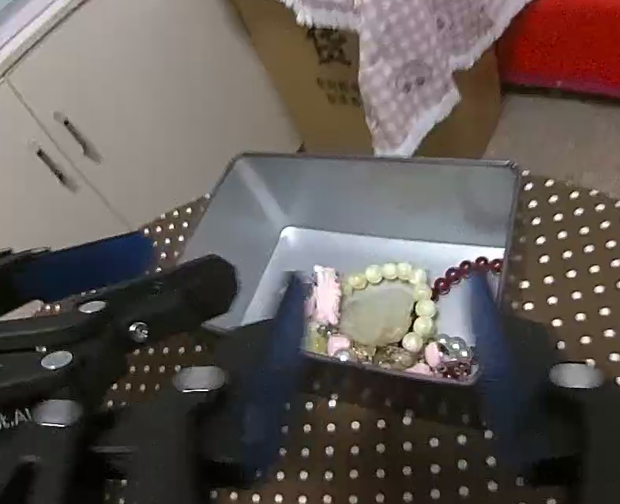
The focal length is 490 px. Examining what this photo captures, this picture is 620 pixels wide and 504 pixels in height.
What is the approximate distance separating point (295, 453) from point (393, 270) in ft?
0.34

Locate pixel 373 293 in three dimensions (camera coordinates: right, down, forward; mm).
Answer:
(31, 21, 241)

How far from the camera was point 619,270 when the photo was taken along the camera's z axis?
20.3 cm

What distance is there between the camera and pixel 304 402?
0.768 ft

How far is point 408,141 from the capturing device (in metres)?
0.79

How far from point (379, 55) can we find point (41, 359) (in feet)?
2.31

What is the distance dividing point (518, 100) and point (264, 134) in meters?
0.71

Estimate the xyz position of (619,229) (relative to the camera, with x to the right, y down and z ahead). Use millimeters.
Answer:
(157, -7, 214)

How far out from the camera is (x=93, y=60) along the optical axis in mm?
778

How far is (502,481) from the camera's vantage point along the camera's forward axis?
0.583ft

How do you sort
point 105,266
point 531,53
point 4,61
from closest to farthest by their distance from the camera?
point 105,266, point 4,61, point 531,53

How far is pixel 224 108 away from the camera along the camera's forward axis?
1068 millimetres

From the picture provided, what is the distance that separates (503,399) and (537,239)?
0.17 meters

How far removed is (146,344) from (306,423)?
0.13 meters

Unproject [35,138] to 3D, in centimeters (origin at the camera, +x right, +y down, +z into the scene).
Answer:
(-48.2, -17.2, 73.7)

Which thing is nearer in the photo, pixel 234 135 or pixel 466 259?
pixel 466 259

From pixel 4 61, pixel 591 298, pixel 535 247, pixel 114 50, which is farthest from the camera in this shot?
pixel 114 50

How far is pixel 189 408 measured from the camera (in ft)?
0.26

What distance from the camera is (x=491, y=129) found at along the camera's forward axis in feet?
3.94

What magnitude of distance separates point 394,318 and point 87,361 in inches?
6.08

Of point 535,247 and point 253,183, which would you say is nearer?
point 535,247

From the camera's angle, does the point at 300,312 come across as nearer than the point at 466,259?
Yes

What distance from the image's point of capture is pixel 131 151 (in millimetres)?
905
